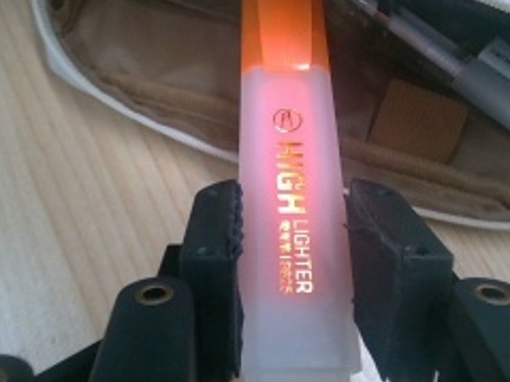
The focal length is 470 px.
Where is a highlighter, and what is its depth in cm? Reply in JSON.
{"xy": [299, 336], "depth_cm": 8.1}
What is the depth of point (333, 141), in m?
0.10
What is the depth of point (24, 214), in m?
0.15
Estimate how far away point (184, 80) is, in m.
0.17
